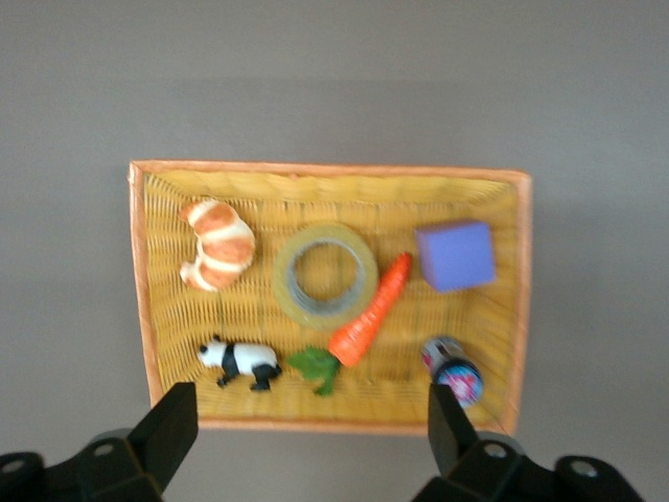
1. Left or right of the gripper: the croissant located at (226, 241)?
left
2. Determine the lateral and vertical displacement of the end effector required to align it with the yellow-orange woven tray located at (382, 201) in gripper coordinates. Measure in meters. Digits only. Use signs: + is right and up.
+0.059, +0.097
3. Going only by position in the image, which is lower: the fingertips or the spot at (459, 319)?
the fingertips
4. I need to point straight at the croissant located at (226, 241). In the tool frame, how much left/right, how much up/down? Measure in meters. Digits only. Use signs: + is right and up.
-0.104, +0.055
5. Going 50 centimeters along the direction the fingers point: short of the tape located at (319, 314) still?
nope
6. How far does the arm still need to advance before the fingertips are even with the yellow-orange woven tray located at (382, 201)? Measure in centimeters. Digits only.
29.8
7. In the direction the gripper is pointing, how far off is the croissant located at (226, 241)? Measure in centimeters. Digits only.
25.6
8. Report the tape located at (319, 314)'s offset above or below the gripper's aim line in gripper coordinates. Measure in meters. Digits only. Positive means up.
-0.024
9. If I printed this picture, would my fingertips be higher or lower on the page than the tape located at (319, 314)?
lower
